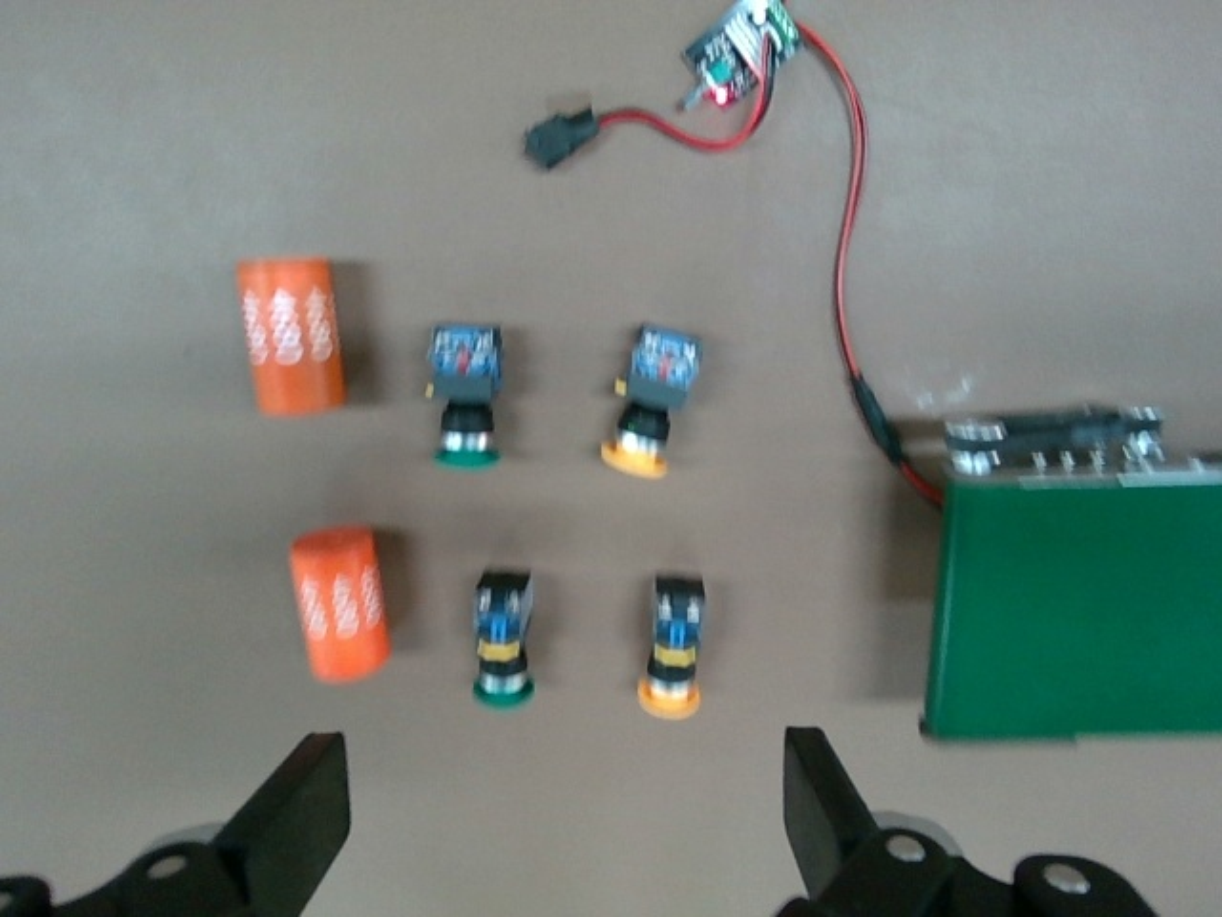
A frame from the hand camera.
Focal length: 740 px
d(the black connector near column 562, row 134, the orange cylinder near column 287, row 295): 162 mm.
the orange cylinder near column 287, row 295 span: 79 mm.
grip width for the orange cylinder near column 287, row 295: 44 mm.
